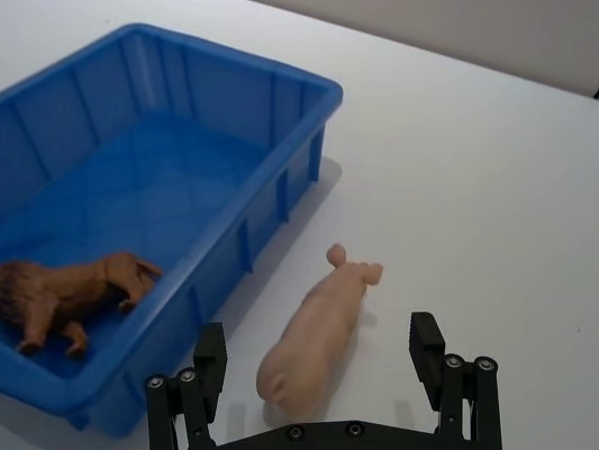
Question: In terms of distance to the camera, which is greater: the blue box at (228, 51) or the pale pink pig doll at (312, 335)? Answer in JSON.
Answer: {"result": "blue box"}

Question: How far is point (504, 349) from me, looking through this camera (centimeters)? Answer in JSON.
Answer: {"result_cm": 25}

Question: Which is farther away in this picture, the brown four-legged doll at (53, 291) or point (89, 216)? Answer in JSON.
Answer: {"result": "point (89, 216)"}

